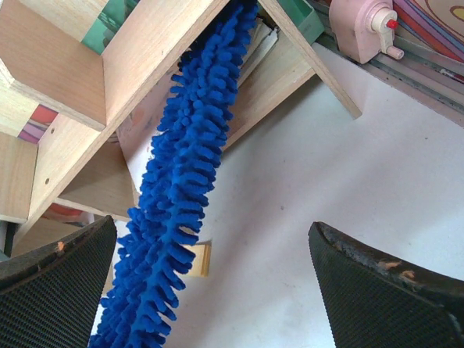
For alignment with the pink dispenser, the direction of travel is right.
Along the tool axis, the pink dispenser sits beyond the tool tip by 32.0 cm.
